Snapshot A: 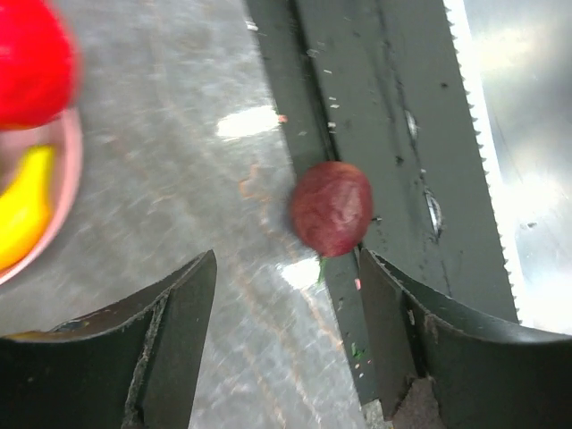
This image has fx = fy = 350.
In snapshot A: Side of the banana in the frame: left.
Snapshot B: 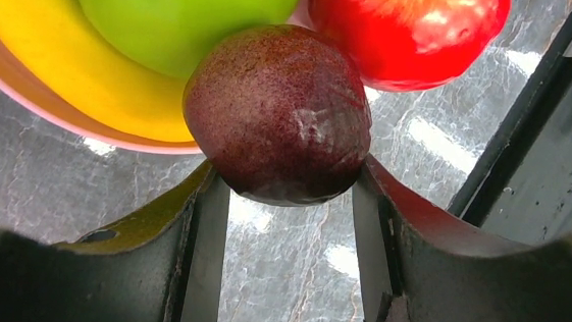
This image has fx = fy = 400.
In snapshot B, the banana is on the left.
